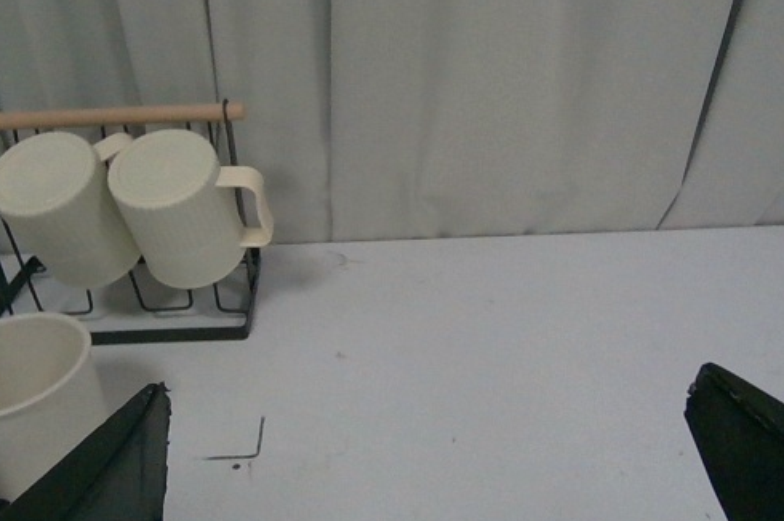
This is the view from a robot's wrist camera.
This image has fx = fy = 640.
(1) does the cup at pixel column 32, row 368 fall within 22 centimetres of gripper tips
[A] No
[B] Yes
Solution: [A]
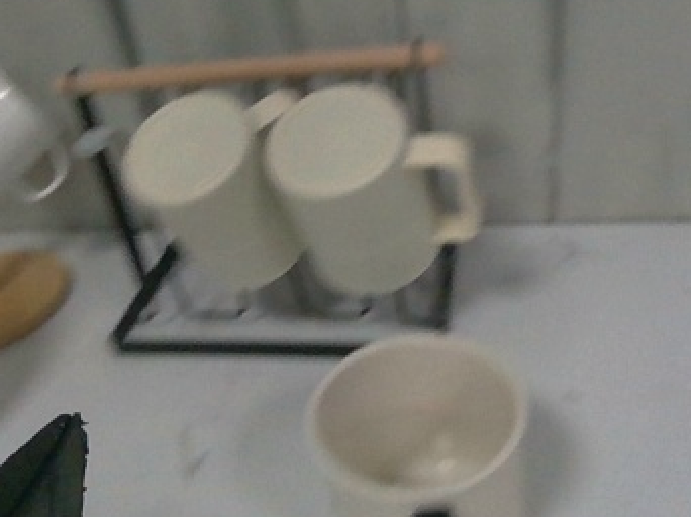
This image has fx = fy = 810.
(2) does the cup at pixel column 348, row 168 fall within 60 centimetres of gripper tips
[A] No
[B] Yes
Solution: [B]
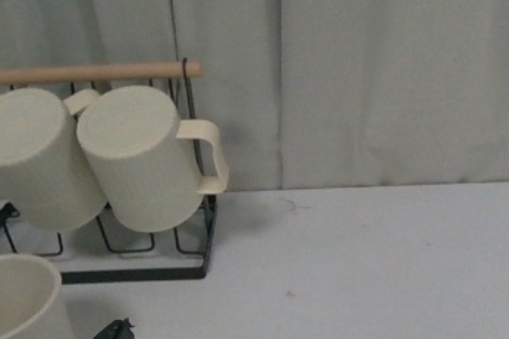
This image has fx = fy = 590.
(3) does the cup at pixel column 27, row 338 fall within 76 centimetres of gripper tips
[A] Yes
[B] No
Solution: [A]
